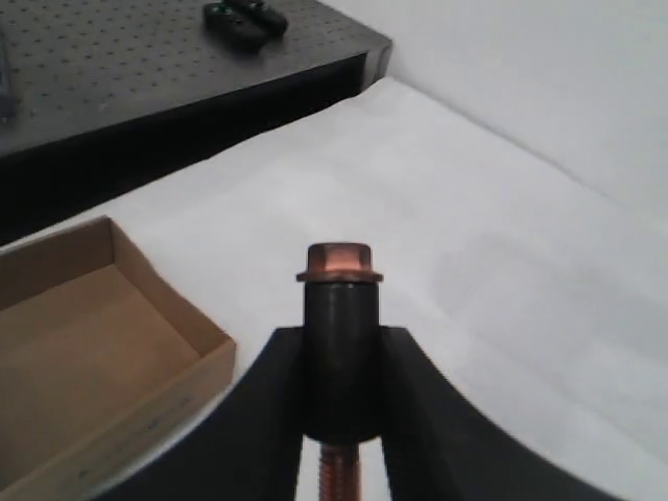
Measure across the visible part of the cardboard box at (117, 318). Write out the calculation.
Physical size ≈ 16.7 cm
Opposite edges: (117, 227), (117, 470)
Apparent size = 470 − 227 = 243 px
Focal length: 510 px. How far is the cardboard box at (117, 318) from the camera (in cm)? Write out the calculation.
Depth = focal length × physical size ÷ apparent size = 510 × 16.7 ÷ 243 = 35.0 cm
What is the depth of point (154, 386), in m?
0.347
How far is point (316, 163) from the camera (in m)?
0.598
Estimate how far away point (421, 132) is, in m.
0.701
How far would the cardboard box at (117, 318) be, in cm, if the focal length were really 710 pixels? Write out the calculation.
Depth = focal length × physical size ÷ apparent size = 710 × 16.7 ÷ 243 = 48.8 cm
